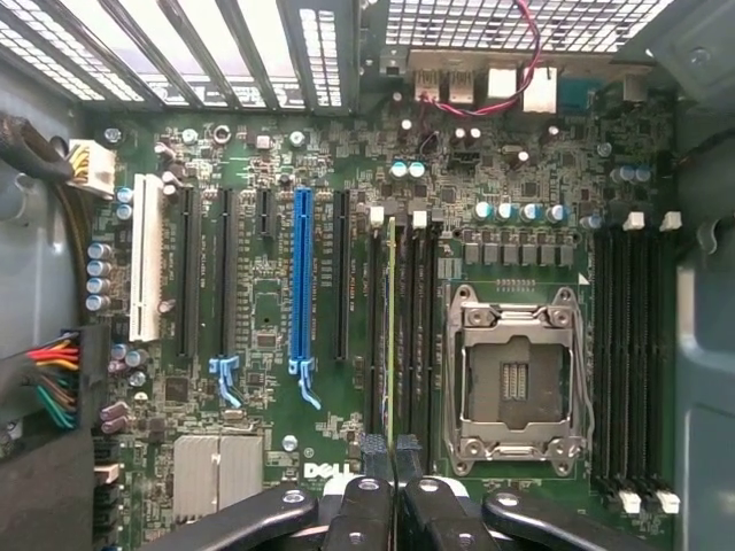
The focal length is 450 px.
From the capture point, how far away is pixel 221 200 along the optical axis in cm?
24.1

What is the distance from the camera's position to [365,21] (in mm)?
192

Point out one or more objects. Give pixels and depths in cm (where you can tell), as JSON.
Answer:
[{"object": "latches", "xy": [420, 219], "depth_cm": 23.0}, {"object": "ram", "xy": [392, 321]}, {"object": "CPU socket", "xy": [512, 385], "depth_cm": 24.7}]

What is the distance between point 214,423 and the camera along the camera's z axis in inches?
9.62

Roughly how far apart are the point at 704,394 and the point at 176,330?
278 millimetres

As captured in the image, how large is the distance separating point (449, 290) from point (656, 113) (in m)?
0.16

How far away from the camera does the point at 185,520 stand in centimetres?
23.5

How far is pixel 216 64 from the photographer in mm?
198

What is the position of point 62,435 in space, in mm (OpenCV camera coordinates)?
(-138, 71, 203)

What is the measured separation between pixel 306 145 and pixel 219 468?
0.18m

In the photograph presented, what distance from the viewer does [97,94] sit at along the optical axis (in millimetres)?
227

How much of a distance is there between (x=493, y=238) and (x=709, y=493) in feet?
0.56

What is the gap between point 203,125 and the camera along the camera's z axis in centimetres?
24.9

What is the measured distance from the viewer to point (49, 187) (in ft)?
0.72

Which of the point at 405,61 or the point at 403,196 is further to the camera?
the point at 403,196

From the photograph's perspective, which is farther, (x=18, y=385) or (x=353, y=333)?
(x=353, y=333)

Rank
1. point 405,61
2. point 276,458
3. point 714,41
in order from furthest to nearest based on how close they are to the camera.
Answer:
point 276,458 → point 405,61 → point 714,41

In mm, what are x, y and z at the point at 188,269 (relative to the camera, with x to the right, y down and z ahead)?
(-94, -6, 239)
